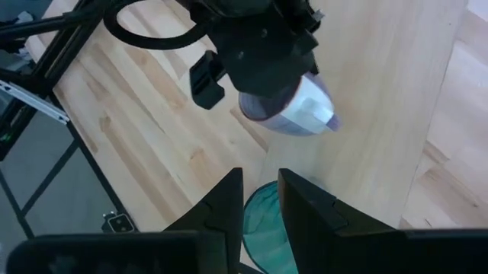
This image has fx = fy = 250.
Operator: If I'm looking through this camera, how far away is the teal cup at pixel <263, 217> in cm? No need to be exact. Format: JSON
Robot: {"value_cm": 24}
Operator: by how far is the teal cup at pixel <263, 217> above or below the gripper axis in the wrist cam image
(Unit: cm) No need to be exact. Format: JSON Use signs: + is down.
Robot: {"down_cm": 10}
